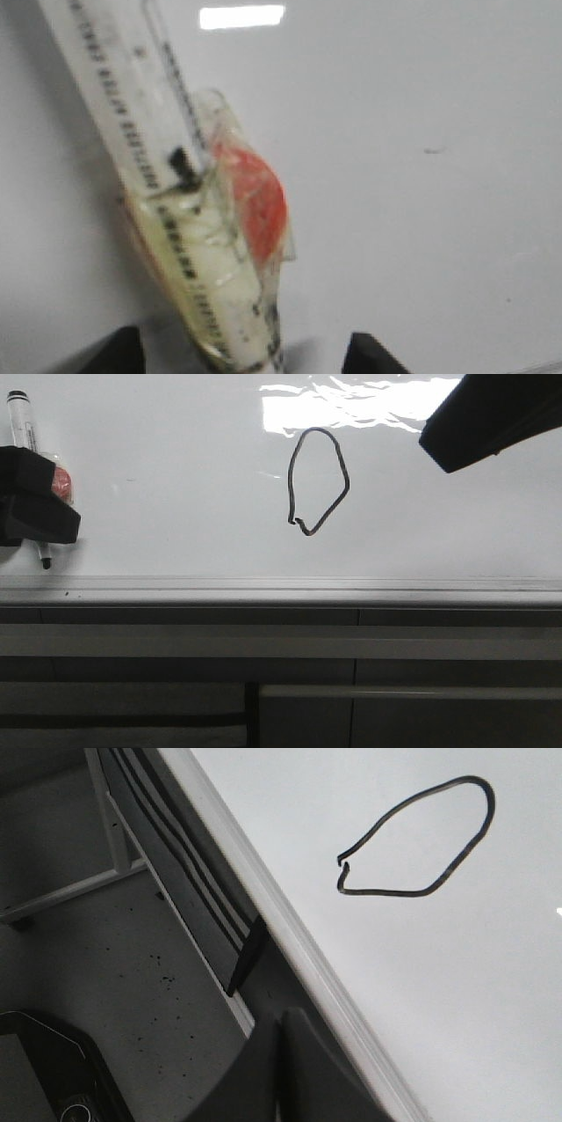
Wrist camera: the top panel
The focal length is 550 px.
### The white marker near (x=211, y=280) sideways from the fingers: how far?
left: 0.5 centimeters

